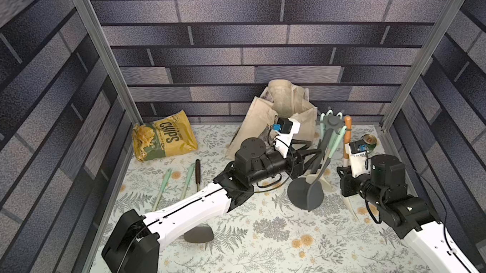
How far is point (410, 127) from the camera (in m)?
1.093
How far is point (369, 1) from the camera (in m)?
0.862
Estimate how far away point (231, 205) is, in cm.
58.4
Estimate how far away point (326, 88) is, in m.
1.135
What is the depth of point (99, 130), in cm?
95.6
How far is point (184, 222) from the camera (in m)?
0.493
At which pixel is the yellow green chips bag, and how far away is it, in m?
(174, 134), 1.097 m
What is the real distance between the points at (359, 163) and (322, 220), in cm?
34.7
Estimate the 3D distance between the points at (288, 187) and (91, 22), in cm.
90.6
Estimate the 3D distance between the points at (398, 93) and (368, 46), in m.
0.277
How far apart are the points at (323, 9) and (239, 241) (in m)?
0.845
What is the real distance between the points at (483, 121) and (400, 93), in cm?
39.6
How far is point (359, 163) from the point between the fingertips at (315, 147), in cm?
11.7
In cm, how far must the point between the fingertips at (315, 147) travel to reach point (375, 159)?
15.1
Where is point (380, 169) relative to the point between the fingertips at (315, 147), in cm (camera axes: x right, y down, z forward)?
10.9, 4.8, -12.3
